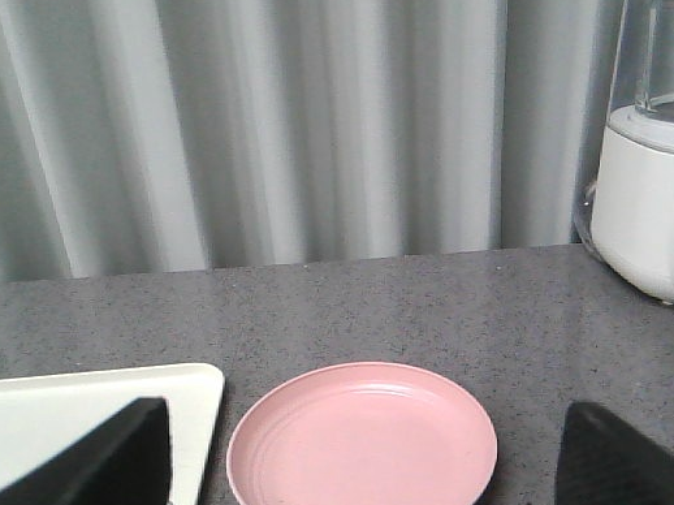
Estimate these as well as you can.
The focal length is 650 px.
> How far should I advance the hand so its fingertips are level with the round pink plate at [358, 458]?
31 centimeters.
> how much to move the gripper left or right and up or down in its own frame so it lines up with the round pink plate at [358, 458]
Left 1 centimeter; down 23 centimeters.
